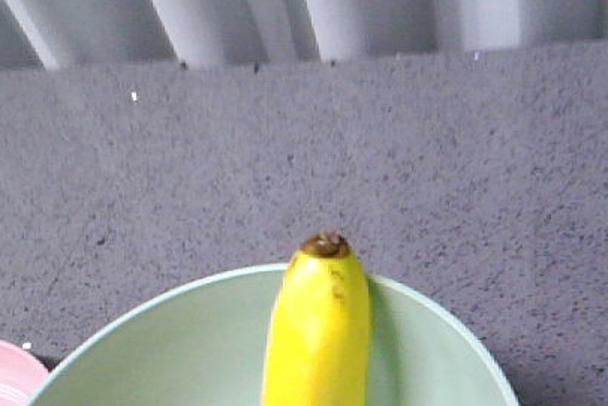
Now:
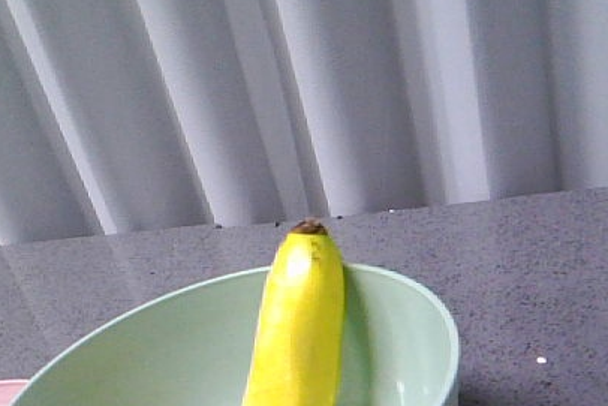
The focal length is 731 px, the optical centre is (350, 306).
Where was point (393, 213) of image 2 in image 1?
[400, 61]
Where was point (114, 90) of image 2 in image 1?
out of view
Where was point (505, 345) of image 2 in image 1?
[547, 303]
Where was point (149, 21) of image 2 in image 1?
out of view
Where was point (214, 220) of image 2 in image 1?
[177, 54]
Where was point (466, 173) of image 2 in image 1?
[492, 9]
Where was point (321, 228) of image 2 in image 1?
[342, 246]
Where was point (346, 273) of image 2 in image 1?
[372, 292]
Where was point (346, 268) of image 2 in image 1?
[371, 286]
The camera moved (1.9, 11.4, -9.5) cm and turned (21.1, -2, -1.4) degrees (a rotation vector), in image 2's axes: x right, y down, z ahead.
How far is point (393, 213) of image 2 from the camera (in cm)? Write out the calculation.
Match in image 1: (400, 61)
Lens distortion: small
Corrected for the turn = (400, 61) rotated by (-21.1, 2, 1.4) degrees = (425, 340)
Shift in y = 340 - 213 = 127 px
Pixels from centre = 340 - 306 = 34 px
Depth = (focal length × move down - pixels from centre × move ahead) / shift = (731 × 11.4 - 34 × (-9.5)) / 127 = (8333.4 - (-323)) / 127 = 8656.4 / 127 = 68.2 cm
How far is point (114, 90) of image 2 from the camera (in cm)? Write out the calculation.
Match in image 1: out of view, so can't triangulate
Estimated depth ≈ 71.5 cm
